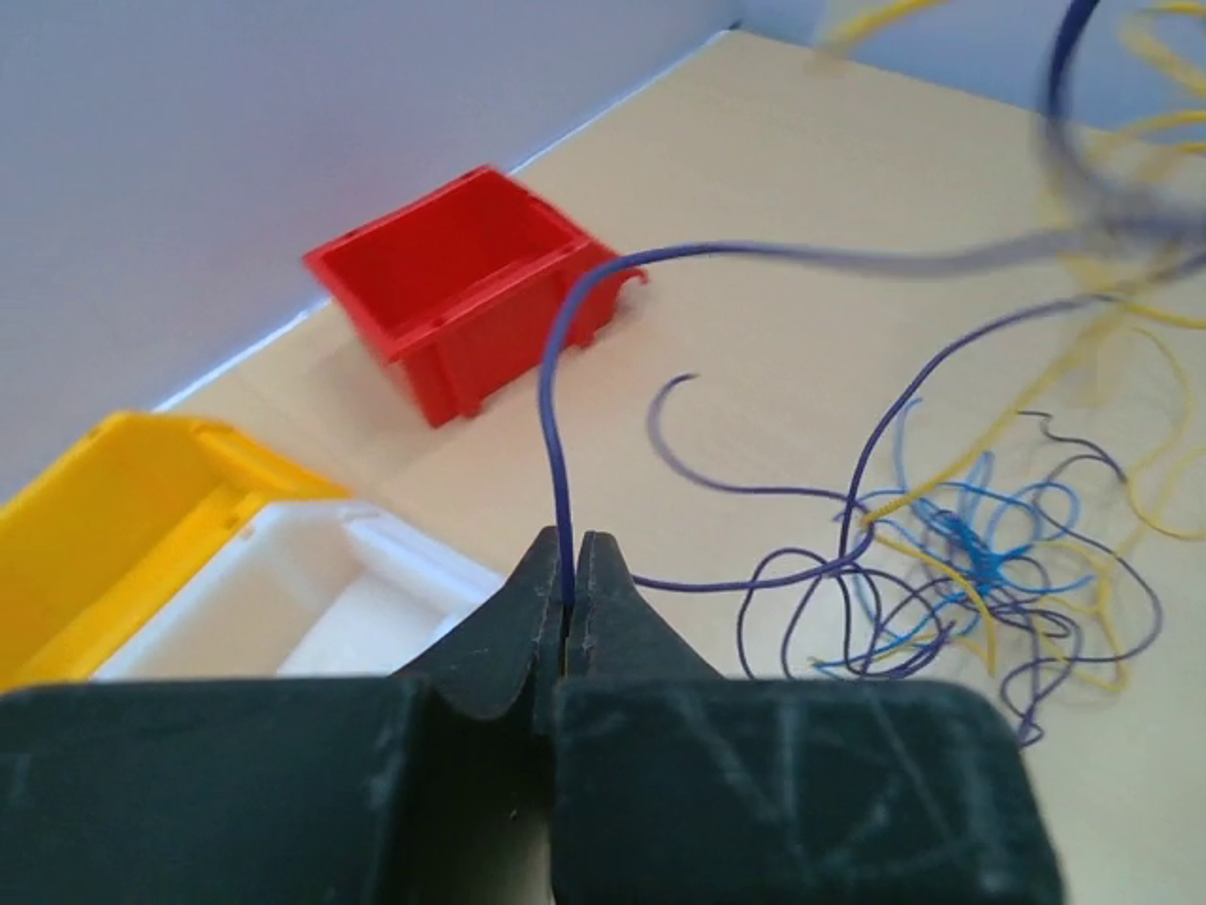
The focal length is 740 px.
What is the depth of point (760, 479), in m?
0.417
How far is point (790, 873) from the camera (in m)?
0.029
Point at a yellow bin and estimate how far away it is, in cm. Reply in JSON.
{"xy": [106, 536], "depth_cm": 39.3}
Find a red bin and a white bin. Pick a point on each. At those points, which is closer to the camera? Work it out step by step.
Red bin: at (455, 283), depth ≈ 52.7 cm
White bin: at (325, 589), depth ≈ 38.1 cm
Compare the depths: 38.1 < 52.7
Closer to the camera: white bin
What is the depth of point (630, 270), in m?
0.482
